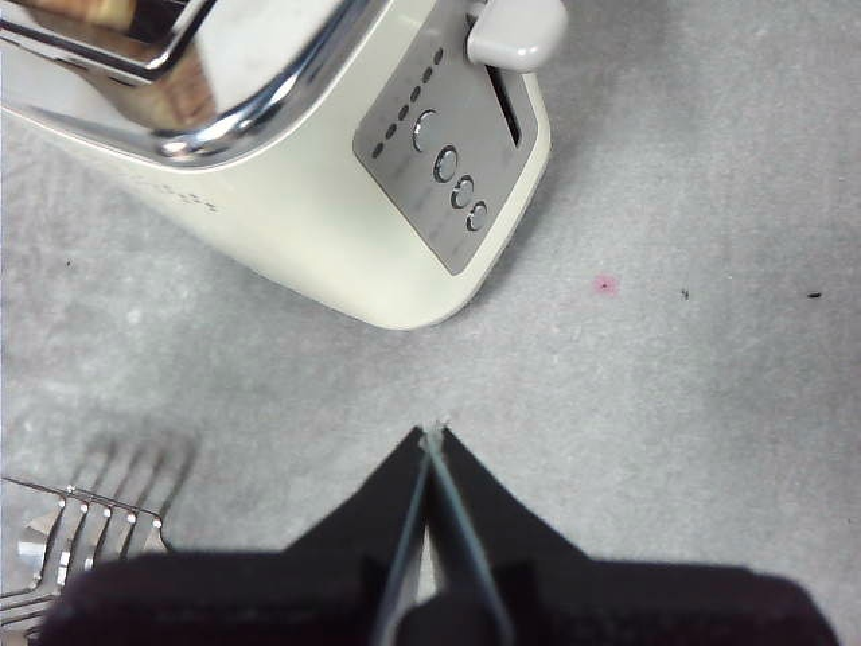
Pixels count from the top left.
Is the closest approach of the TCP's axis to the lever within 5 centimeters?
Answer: No
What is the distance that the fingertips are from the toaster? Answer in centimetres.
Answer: 10.2 centimeters
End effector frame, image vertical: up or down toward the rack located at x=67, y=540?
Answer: Down
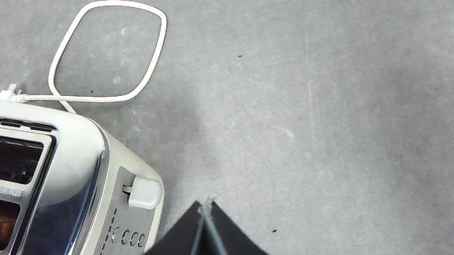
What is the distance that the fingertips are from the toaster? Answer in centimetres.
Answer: 18.2 centimeters
